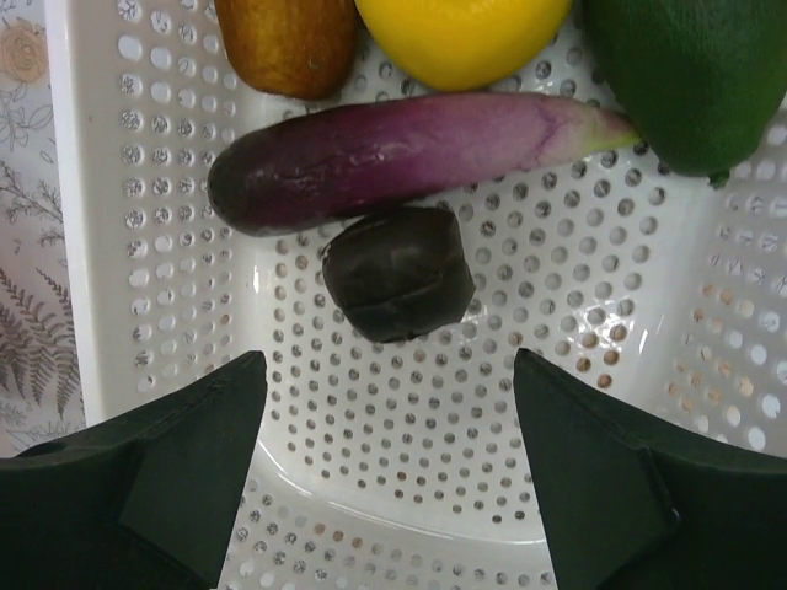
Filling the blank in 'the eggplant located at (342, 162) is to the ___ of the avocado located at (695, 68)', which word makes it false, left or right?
Right.
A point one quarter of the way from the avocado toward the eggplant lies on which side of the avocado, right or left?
Left.
